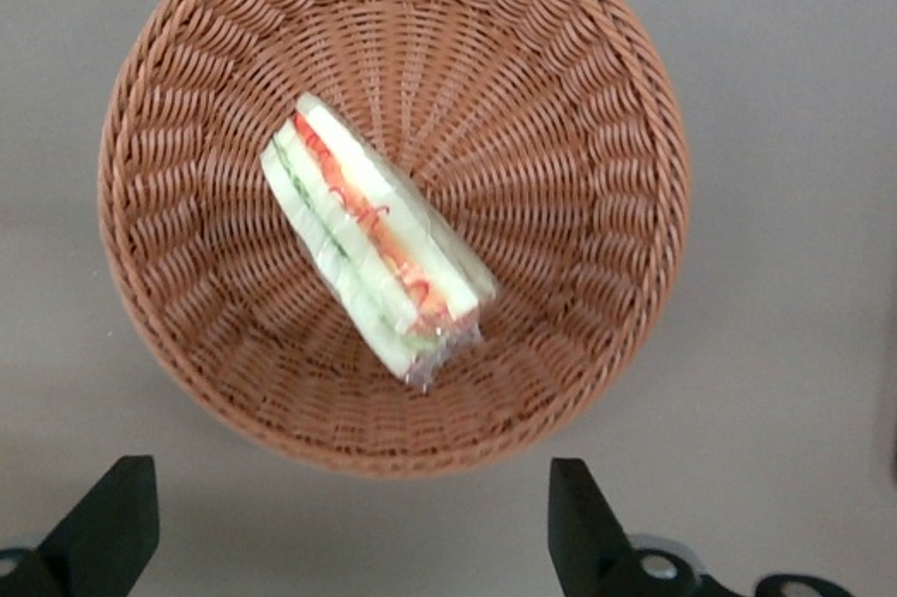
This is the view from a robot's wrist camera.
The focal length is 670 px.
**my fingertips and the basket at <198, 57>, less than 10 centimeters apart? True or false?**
false

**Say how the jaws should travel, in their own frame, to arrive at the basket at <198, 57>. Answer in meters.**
The hand-frame displacement from the fingertips to the basket at <198, 57> is 0.091 meters left, 0.121 meters up and 0.191 meters forward.

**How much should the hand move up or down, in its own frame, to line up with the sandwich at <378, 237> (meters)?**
The TCP, moving up or down in the tool frame to center on the sandwich at <378, 237>, needs to go 0.038 meters up.

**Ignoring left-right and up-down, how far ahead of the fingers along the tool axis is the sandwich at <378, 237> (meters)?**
Projected onto the approach axis, the distance from the fingertips to the sandwich at <378, 237> comes to 0.132 meters.

